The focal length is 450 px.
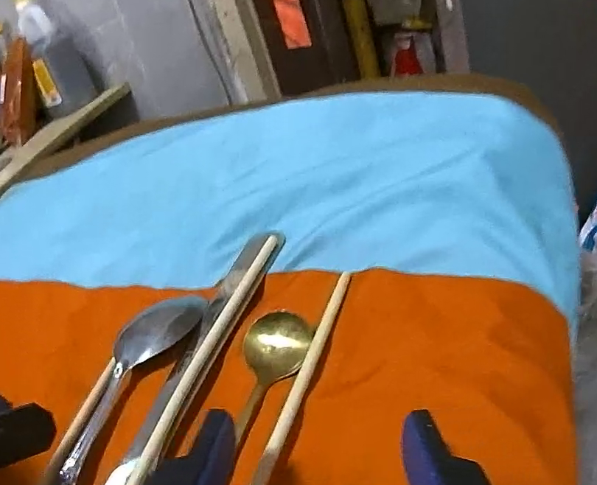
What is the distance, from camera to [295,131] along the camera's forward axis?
0.923 feet

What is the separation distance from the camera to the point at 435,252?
0.189 metres

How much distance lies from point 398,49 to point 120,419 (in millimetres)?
1610

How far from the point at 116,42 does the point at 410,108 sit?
26.05 inches

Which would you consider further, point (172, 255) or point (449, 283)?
point (172, 255)

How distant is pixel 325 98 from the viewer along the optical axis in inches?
11.61

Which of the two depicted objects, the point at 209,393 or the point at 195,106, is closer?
the point at 209,393

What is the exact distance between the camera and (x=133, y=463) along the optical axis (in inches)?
5.59

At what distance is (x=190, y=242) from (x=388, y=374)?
13.8cm

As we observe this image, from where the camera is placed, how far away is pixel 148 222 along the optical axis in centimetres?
27.0

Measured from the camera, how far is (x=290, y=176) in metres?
0.255

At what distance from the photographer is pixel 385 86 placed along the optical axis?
294 millimetres

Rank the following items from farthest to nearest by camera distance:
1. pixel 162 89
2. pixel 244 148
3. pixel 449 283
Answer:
1. pixel 162 89
2. pixel 244 148
3. pixel 449 283

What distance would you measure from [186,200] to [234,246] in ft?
0.199

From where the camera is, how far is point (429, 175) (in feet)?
0.717

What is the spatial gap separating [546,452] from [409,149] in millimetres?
170

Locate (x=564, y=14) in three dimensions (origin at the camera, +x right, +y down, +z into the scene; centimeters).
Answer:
(57.0, -52.6, 78.0)

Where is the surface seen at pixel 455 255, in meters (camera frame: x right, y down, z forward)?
(0.067, 0.004, 0.186)

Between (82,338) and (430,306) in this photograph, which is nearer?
(430,306)

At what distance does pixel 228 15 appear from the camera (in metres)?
0.659

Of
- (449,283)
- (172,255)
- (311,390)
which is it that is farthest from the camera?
(172,255)

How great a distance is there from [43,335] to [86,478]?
0.353ft

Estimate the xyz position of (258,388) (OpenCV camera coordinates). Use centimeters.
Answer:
(-1.5, 5.4, 16.1)
